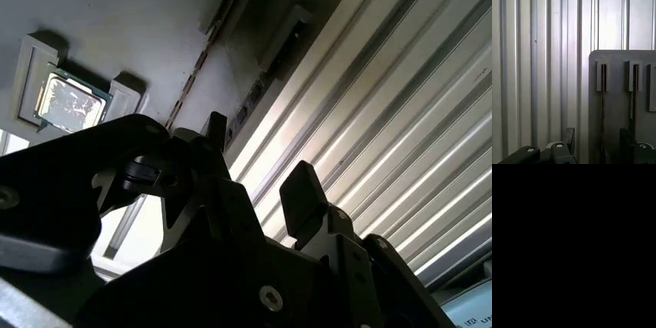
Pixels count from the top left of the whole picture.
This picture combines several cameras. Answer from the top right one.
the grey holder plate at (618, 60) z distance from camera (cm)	20.0
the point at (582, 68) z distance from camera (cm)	21.0
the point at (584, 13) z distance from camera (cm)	20.8
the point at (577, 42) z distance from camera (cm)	21.0
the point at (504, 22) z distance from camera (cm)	21.9
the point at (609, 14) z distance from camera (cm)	20.5
